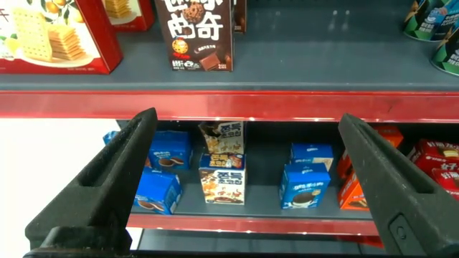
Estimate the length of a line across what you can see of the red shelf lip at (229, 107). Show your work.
Physical size: about 3.9 cm
Opposite edges: (229, 91), (229, 119)
Apparent size = 119 - 91 = 28 px
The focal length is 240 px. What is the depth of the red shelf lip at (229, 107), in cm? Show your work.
Distance from the camera = focal length * physical size / apparent size = 240 * 3.9 / 28 = 33.4 cm
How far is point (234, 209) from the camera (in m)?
0.652
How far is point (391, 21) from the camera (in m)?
0.439
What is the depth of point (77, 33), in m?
0.298
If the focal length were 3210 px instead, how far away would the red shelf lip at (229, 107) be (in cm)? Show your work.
Distance from the camera = focal length * physical size / apparent size = 3210 * 3.9 / 28 = 447.1 cm
